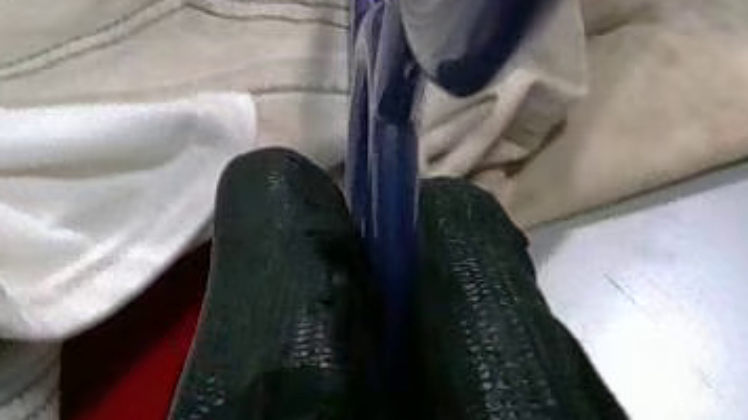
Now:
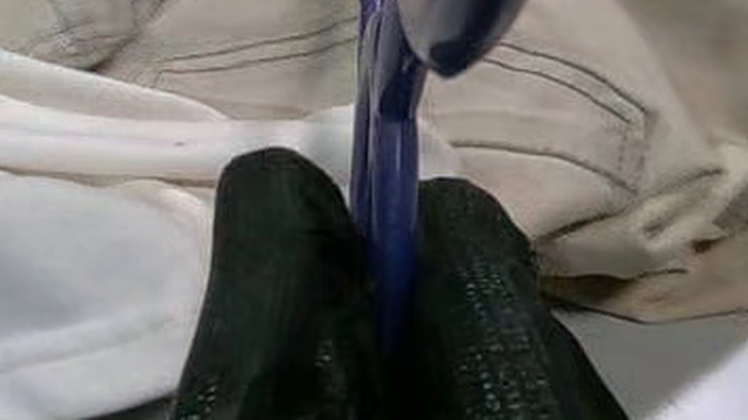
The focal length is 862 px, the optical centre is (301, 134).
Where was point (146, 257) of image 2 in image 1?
out of view
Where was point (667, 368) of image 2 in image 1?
hidden
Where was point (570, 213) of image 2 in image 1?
hidden
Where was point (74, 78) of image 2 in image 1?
out of view
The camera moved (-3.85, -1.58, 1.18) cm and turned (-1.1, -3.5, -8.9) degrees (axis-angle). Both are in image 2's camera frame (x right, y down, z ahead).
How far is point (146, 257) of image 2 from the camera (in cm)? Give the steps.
Same point in image 1: out of view, so can't triangulate
Estimated depth ≈ 15.0 cm
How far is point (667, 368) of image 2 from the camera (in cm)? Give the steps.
Same point in image 1: hidden, so can't triangulate
Estimated depth ≈ 23.4 cm
